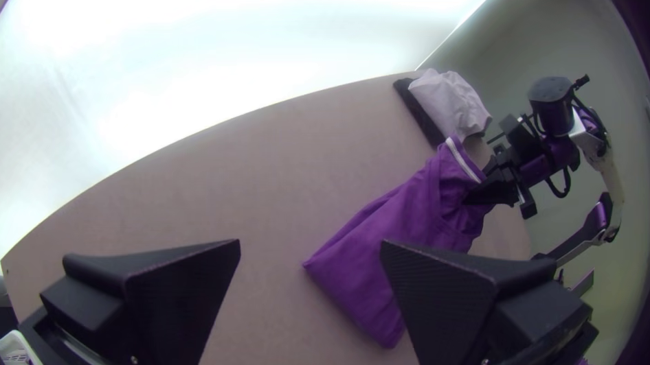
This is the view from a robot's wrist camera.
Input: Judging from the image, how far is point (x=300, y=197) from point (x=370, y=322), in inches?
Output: 7.5 inches.
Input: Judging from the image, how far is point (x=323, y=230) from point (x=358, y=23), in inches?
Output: 18.7 inches.
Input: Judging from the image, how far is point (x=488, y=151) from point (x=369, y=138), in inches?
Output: 20.7 inches.
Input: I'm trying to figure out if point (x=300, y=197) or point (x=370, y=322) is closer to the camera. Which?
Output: Point (x=370, y=322).
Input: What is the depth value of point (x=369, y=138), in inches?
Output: 16.4 inches.
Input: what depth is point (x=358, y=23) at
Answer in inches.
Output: 18.4 inches.
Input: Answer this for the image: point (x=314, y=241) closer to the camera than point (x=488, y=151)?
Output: Yes.
